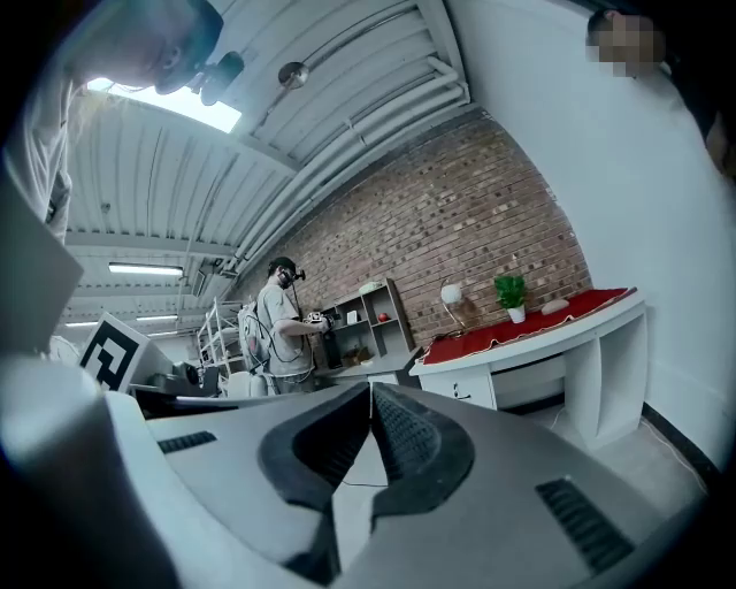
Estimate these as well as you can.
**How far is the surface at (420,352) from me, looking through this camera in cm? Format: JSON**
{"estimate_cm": 125}

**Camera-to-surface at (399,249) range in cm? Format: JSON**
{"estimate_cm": 143}

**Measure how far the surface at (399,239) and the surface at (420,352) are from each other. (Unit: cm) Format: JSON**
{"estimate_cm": 93}

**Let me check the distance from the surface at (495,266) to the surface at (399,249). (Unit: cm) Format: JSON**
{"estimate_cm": 75}

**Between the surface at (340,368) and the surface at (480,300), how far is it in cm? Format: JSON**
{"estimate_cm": 121}

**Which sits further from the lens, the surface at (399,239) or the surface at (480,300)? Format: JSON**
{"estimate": "surface at (399,239)"}

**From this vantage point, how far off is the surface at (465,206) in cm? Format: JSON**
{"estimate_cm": 115}

